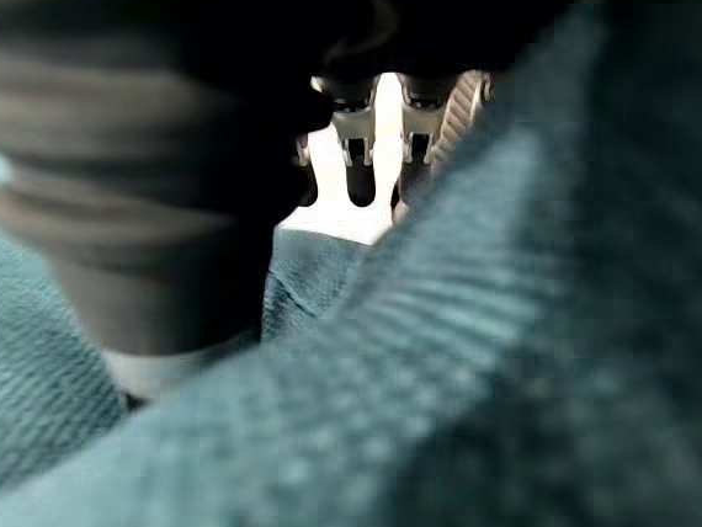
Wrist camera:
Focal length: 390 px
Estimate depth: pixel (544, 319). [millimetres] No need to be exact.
Approximately 44 millimetres

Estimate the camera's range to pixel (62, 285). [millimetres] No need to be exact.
Approximately 66 millimetres

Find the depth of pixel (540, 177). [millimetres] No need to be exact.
Approximately 53 millimetres

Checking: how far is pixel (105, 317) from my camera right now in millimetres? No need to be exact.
Approximately 67 millimetres

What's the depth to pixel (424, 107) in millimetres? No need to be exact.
Approximately 147 millimetres

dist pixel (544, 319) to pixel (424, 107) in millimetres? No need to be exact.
Approximately 121 millimetres

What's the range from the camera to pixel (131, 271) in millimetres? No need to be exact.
Approximately 60 millimetres

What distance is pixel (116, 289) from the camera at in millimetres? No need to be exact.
Approximately 62 millimetres

